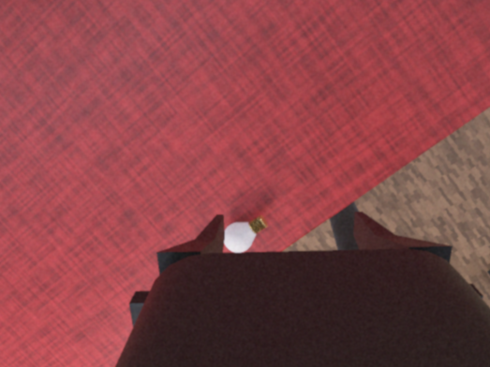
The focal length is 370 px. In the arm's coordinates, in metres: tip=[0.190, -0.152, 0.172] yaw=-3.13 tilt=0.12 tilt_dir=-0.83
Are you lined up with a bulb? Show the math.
Bulb: pixel (243, 234)
Going straight down, the gripper lands at: (291, 142)
Offset right in the image ≈ -0.046 m
Offset up in the image ≈ -0.085 m
Image right, in the arm's axes = (cos(yaw), sin(yaw)) = (cos(-3.13), sin(-3.13)) = (-1.000, -0.012)
Image up, in the arm's axes = (-sin(yaw), cos(yaw)) = (0.012, -1.000)
Move = offset right · image right + offset up · image up = -0.046 · (-1.000, -0.012) + (-0.085) · (0.012, -1.000) = (0.045, 0.086) m
Goal = tip + move = (0.190, -0.152) + (0.045, 0.086) = (0.235, -0.066) m
Distance to move = √(0.045² + 0.086²) = 0.097 m
Lined up (within 0.02 m)? 0.097 ≥ 0.02, so no
